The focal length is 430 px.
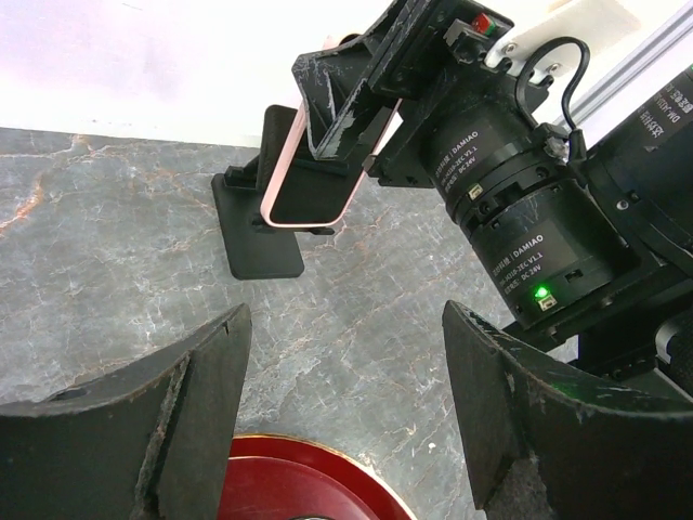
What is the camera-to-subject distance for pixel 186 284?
0.345m

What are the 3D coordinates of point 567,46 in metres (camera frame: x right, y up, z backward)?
(0.098, 0.098, -0.191)

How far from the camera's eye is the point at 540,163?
182 millimetres

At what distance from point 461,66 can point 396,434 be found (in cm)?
30.3

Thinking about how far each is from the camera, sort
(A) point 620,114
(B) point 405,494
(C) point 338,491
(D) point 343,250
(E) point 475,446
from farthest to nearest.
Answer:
1. (A) point 620,114
2. (D) point 343,250
3. (B) point 405,494
4. (C) point 338,491
5. (E) point 475,446

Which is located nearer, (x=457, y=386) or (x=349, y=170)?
(x=457, y=386)

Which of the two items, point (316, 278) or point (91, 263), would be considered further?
point (316, 278)

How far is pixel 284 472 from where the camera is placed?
30.1cm

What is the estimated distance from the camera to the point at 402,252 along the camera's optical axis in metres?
0.505

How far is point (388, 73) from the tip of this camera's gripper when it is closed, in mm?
111

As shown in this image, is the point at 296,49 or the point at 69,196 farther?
the point at 296,49

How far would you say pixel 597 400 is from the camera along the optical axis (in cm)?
6.8

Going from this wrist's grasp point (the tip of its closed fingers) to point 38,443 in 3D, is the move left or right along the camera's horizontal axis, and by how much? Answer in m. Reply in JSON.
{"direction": "left", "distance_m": 0.034}

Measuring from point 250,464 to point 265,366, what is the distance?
75mm

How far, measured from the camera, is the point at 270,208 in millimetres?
317

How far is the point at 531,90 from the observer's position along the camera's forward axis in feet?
0.692

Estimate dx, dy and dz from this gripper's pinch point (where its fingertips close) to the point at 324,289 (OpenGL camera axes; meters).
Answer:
(-0.026, -0.009, -0.266)

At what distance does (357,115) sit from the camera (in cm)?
21.5

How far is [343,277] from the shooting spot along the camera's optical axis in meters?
0.436

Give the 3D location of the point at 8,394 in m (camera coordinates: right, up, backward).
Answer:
(-0.205, -0.079, -0.249)

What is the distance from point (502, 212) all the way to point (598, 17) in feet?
0.300

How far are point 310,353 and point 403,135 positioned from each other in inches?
8.76

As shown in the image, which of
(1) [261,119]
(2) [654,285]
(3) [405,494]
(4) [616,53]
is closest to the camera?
(2) [654,285]

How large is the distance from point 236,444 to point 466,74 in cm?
25.8

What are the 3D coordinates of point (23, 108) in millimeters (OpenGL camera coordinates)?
(-277, 128, -353)

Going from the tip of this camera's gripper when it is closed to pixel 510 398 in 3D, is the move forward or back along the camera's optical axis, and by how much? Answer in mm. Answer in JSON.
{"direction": "back", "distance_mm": 60}

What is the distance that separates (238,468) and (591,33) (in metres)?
0.320
